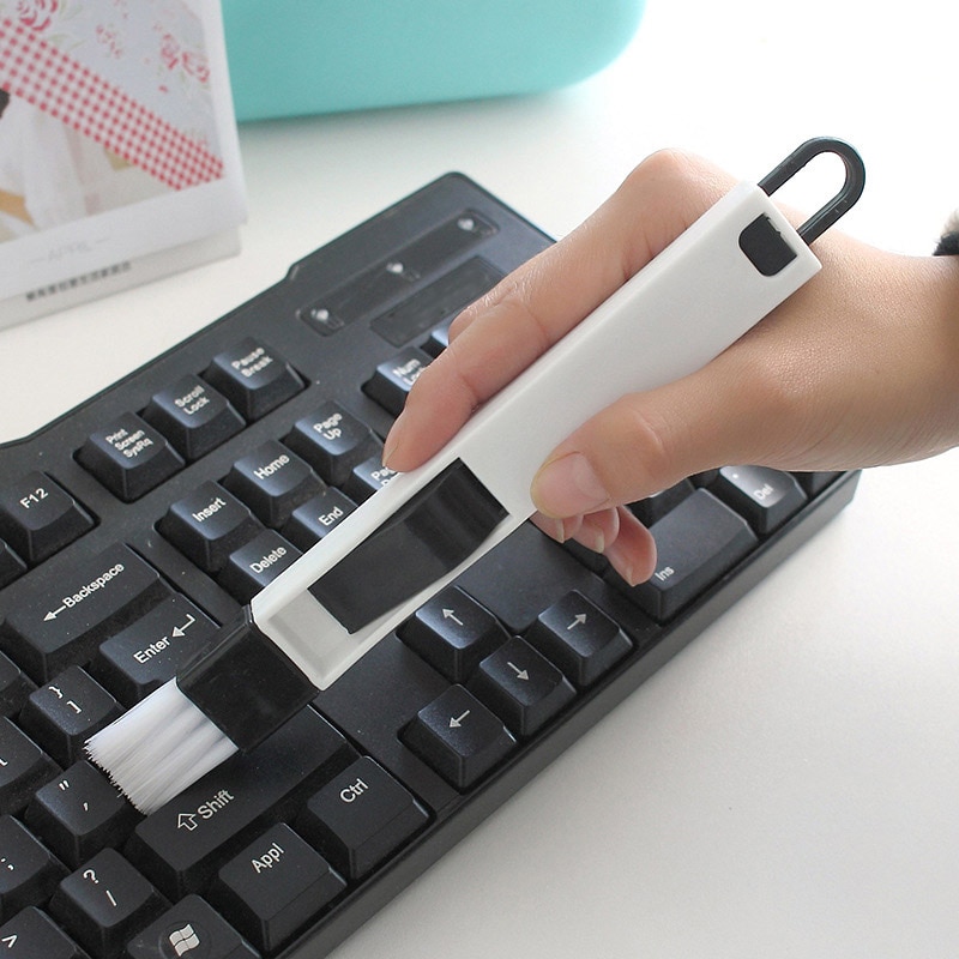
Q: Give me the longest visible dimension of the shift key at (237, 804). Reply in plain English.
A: Roughly 48 mm.
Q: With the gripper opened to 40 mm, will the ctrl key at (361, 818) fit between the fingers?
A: yes
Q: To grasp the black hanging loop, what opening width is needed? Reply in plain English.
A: Something like 19 mm.
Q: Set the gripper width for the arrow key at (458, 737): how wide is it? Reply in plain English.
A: Best guess: 17 mm.
